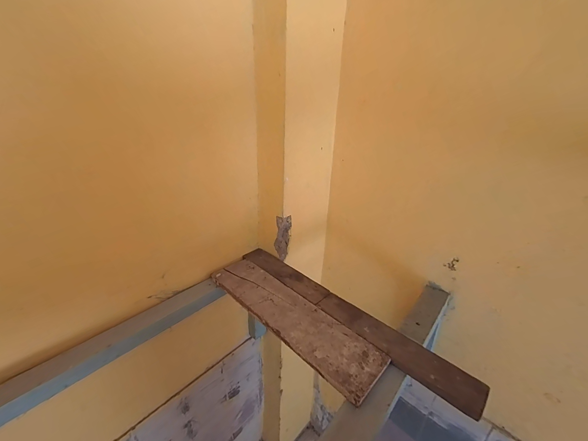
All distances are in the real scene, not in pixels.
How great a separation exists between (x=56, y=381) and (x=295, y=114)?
29.90 inches

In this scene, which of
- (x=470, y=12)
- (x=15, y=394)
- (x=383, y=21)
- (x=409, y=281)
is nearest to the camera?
(x=15, y=394)

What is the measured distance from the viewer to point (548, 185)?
53.7 cm

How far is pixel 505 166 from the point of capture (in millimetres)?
569

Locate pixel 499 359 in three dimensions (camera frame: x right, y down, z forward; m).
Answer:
(0.546, 0.371, 0.677)

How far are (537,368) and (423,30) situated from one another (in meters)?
0.845

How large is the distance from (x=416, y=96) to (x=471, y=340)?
669 mm

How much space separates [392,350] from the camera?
1.682 feet

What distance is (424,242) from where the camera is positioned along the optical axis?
0.738 meters

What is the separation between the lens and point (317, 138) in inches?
30.95

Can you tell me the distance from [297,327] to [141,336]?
343 millimetres

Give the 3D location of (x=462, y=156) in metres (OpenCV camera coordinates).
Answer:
(0.403, -0.153, 0.608)

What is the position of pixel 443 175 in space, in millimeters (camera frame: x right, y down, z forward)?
(384, -115, 655)

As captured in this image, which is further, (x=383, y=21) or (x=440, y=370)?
(x=383, y=21)

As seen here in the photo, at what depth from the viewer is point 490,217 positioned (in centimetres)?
61.2

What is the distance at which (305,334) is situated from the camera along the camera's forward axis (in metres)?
0.541

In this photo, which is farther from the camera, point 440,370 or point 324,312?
point 324,312

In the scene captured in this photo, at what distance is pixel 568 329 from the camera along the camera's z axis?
1.874ft

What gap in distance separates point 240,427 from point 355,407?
0.882 metres

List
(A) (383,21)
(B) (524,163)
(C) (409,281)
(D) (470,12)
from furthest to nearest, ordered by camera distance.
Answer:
(C) (409,281), (A) (383,21), (B) (524,163), (D) (470,12)

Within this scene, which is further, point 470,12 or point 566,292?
point 566,292

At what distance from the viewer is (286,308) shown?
0.606 metres

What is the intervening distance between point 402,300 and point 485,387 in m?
0.352
